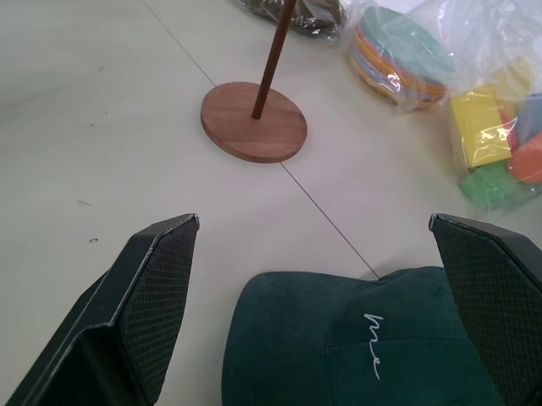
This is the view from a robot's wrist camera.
Query: Depth estimate for the cap at pixel (356,339), please.
Options: 116mm | 374mm | 208mm
Result: 208mm
Query: Range to the spot at pixel (336,97)?
Options: 128mm | 481mm | 248mm
Result: 481mm
Query: which of the spot at pixel (362,26) and the spot at pixel (257,337) does the camera see from farther away
Options: the spot at pixel (362,26) | the spot at pixel (257,337)
Result: the spot at pixel (362,26)
Query: distance from camera to the spot at pixel (298,110)?
Options: 219mm | 414mm | 784mm
Result: 414mm
Query: Give me the depth of the spot at pixel (469,299).
Options: 42mm | 83mm
Result: 83mm
Query: Is it the spot at pixel (400,29) or the spot at pixel (469,212) that's closer to the camera?
Options: the spot at pixel (469,212) | the spot at pixel (400,29)
Result: the spot at pixel (469,212)
Query: The spot at pixel (469,299) from the cap at pixel (356,339), distance?
Options: 258mm | 879mm | 140mm | 476mm
Result: 140mm
